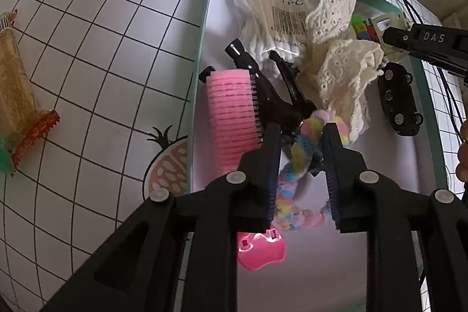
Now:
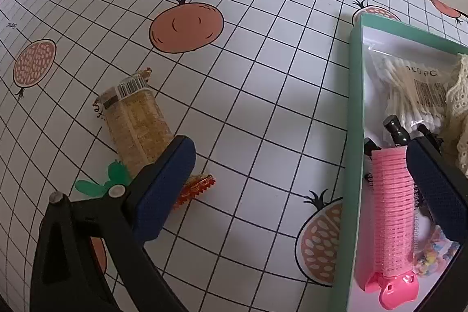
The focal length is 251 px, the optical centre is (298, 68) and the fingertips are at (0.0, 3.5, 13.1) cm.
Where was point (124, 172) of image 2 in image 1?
out of view
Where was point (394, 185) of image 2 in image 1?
[226, 115]
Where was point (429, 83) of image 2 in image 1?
[292, 12]
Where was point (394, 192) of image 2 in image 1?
[226, 124]
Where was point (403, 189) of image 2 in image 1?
[237, 121]
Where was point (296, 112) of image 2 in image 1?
[143, 42]
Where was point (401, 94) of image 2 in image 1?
[254, 20]
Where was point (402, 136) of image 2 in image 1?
[246, 62]
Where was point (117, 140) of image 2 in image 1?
out of view
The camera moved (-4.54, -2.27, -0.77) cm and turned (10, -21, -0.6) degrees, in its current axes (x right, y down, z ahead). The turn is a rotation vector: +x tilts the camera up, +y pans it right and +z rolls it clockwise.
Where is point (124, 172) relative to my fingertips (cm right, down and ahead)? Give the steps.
Same point in image 1: out of view, so can't triangulate
Depth: about 12.3 cm
Right of the camera: about -11.2 cm
Down from the camera: about 6.7 cm
From the fingertips = (right, down, depth) - fingertips = (-11.2, 6.7, 12.3) - (0.0, 3.5, 13.1) = (-11.2, 3.2, -0.8) cm
Between the fingers? no
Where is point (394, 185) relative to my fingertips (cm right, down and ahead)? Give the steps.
Same point in image 1: (226, 115)
Lens distortion: too large to triangulate
Depth: about 12.1 cm
Right of the camera: about 5.3 cm
Down from the camera: about 6.5 cm
From the fingertips = (right, down, depth) - fingertips = (5.3, 6.5, 12.1) - (0.0, 3.5, 13.1) = (5.3, 3.0, -1.0) cm
Between the fingers? no
